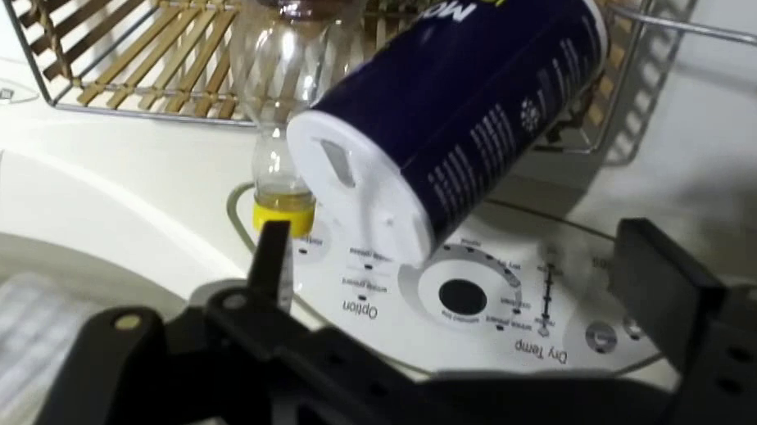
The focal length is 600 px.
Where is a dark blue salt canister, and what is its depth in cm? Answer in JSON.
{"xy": [406, 144], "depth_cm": 23.9}
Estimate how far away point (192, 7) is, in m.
0.414
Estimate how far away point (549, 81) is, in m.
0.273
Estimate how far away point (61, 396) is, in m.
0.089
